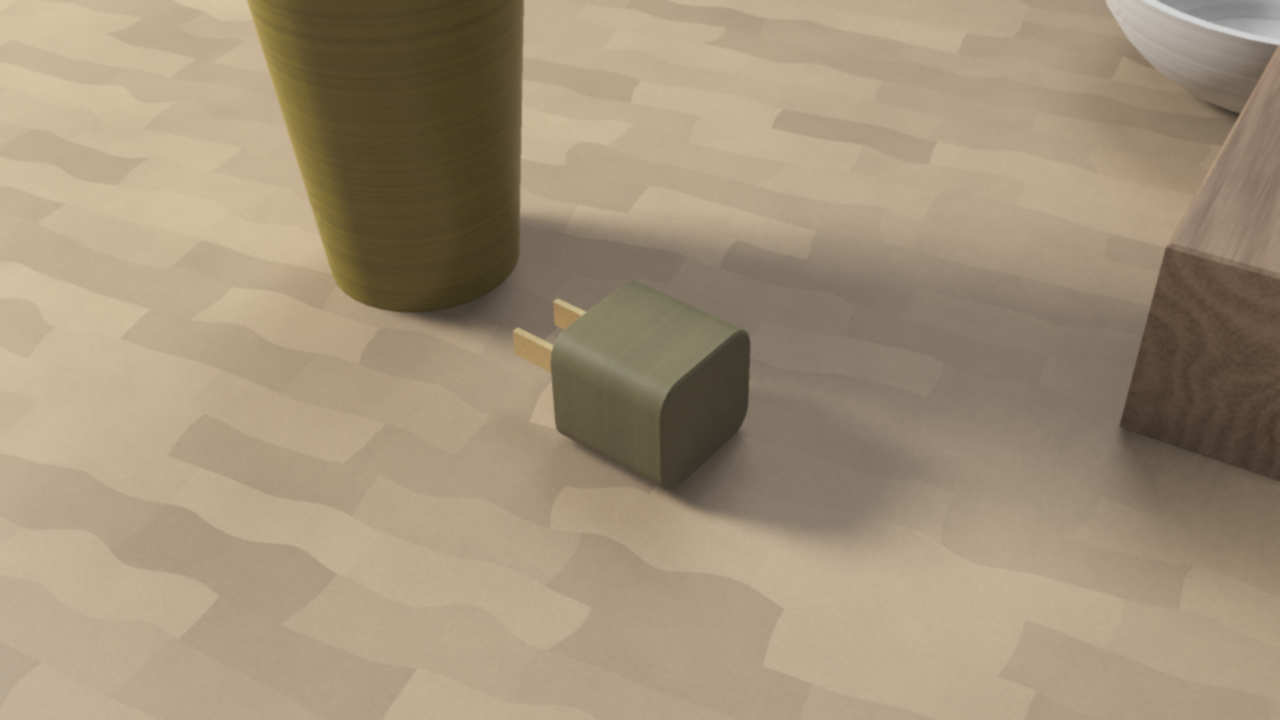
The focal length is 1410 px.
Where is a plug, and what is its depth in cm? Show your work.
Position in the image: (645, 380)
Endpoints: (589, 448), (670, 297)
Span in pixels = sqrt((670 - 589)**2 + (448 - 297)**2) = 171 px
Physical span ~ 3.4 cm
Distance = focal length * physical span / span in pixels = 1410 * 3.4 / 171 = 28.0 cm
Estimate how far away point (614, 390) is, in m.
0.269
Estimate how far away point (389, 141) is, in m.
0.294
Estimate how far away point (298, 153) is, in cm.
31.0
